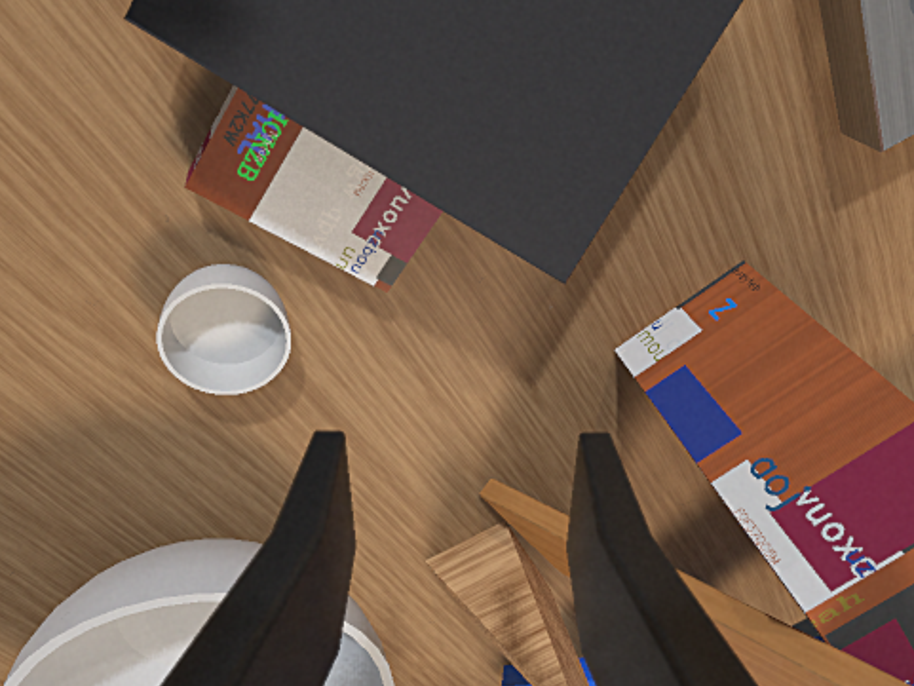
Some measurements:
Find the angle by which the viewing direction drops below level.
56 degrees
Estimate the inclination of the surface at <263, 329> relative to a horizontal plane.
0 degrees
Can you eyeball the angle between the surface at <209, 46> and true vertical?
79 degrees
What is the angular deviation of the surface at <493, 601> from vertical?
0 degrees
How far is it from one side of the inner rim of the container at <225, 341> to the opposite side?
3 centimetres
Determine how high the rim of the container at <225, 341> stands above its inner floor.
1 centimetre
